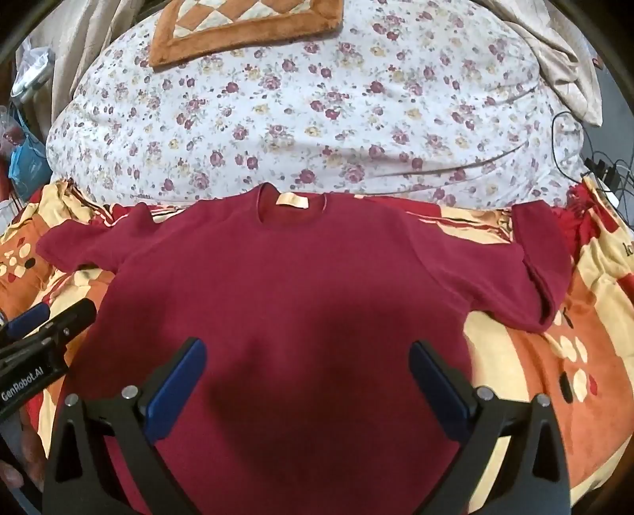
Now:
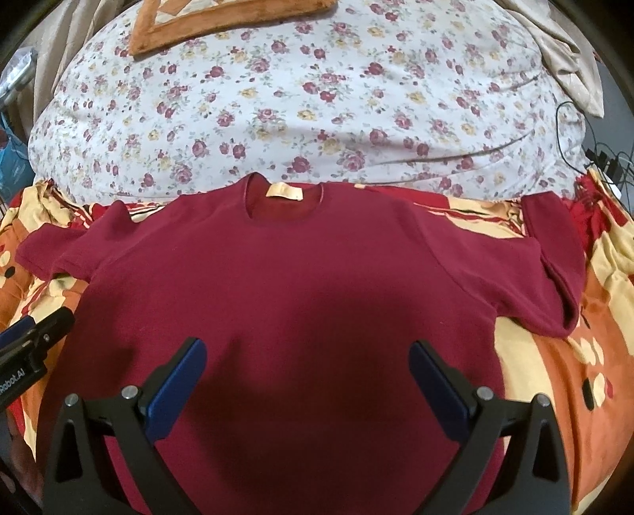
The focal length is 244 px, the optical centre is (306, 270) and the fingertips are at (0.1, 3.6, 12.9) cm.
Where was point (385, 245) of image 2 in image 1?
[376, 248]
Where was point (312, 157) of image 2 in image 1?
[317, 170]
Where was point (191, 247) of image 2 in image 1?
[210, 246]
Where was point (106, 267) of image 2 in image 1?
[131, 261]
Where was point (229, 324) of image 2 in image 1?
[239, 322]
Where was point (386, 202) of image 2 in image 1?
[380, 211]
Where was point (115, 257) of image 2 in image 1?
[140, 253]
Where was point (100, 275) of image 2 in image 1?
[125, 269]
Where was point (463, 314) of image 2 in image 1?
[438, 307]
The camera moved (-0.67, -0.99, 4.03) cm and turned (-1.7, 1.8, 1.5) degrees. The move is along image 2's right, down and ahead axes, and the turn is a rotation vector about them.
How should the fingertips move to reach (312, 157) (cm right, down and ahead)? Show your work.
In image 1: (317, 170)
Lens distortion: small
With the camera's turn undone = (317, 170) rotated by (1.7, -1.8, -1.5) degrees = (307, 161)
Parallax in x = 307 - 312 = -5 px, too small to triangulate
Depth by eye ~ 31.4 cm
Right of the camera ~ 0.8 cm
Down from the camera ~ -15.7 cm
Offset = (right, down, depth) - fingertips = (0.8, -15.7, 31.4) - (0.1, 3.6, 12.9) = (0.7, -19.3, 18.5) cm
Between the fingers? no
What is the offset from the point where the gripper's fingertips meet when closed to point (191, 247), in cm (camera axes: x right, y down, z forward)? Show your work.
In image 1: (210, 246)
Lens distortion: too large to triangulate
Depth by eye ~ 22.2 cm
Right of the camera ~ -11.4 cm
Down from the camera ~ -2.2 cm
Offset = (right, down, depth) - fingertips = (-11.4, -2.2, 22.2) - (0.1, 3.6, 12.9) = (-11.5, -5.8, 9.3) cm
Between the fingers? no
